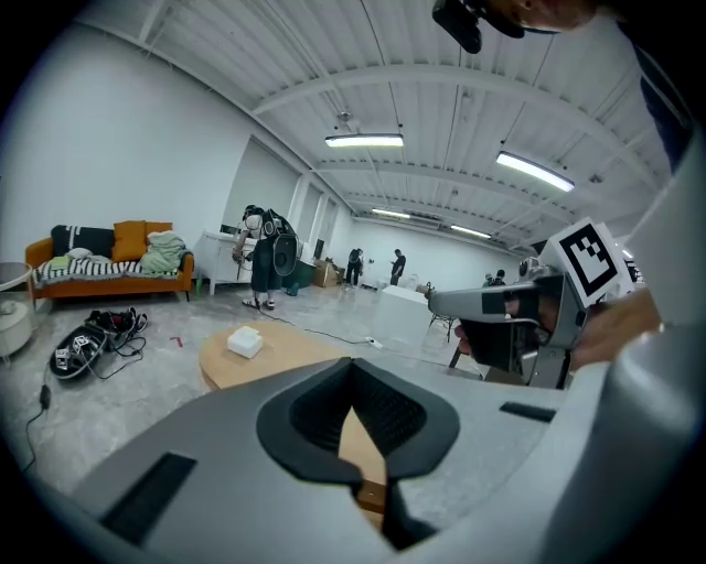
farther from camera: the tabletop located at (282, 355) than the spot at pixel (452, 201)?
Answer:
No.
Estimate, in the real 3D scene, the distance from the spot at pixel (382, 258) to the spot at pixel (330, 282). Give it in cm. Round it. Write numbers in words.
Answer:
One hundred seventy-one centimetres.
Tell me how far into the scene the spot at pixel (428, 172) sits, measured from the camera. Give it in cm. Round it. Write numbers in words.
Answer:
Two hundred fifty-six centimetres.
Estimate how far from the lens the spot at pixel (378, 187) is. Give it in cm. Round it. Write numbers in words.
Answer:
Three hundred ninety-three centimetres.
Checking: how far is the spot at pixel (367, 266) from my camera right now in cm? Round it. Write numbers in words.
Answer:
Five hundred nine centimetres.
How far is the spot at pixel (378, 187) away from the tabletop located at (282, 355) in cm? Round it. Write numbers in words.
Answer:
Four hundred thirty-seven centimetres.
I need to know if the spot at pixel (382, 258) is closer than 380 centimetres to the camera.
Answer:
No.
